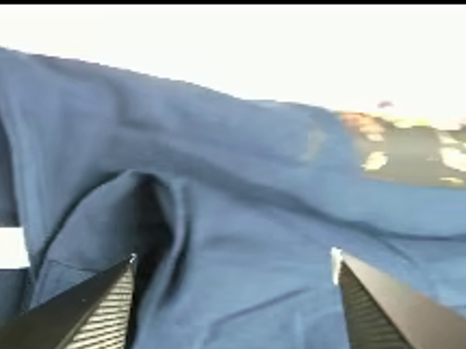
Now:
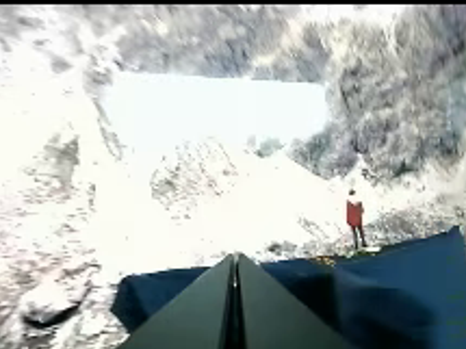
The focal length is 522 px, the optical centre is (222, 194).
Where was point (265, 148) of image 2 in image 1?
out of view
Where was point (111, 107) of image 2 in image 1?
out of view
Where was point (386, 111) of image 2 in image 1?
out of view
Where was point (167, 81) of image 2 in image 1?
out of view
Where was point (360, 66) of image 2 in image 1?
out of view
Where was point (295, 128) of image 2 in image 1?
out of view
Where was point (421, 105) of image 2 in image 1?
out of view
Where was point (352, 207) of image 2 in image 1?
out of view
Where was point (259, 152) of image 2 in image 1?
out of view
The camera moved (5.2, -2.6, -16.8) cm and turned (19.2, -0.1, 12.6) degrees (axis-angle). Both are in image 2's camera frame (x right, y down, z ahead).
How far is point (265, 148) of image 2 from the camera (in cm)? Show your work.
Match in image 1: out of view, so can't triangulate
Estimated depth ≈ 50.5 cm
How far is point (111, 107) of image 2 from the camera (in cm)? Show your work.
Match in image 1: out of view, so can't triangulate
Estimated depth ≈ 46.4 cm
